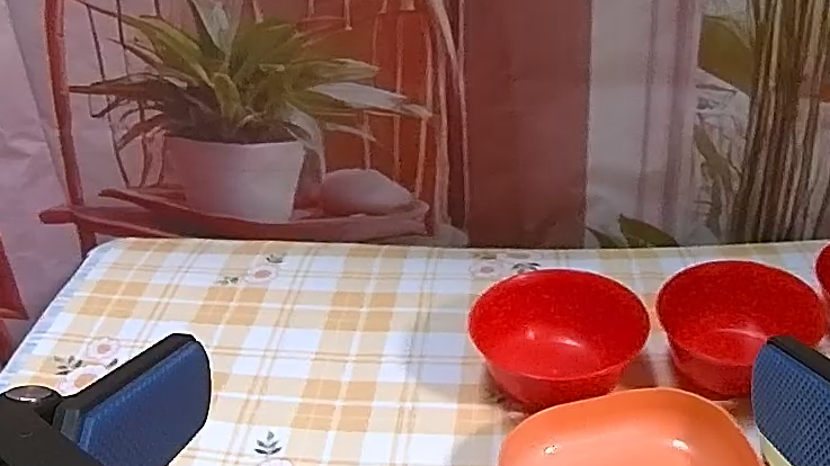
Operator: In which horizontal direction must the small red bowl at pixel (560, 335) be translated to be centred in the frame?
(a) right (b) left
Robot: b
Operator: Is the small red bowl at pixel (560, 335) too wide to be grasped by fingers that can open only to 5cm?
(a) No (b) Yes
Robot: b
